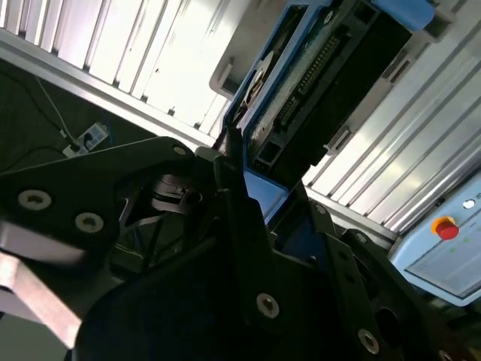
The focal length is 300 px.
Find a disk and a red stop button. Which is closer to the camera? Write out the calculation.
Disk: at (316, 82), depth ≈ 10.2 cm
Red stop button: at (444, 228), depth ≈ 45.7 cm
Compare the depths: 10.2 < 45.7
Answer: disk
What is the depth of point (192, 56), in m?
0.375
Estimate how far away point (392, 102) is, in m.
0.405
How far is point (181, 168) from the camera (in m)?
0.104
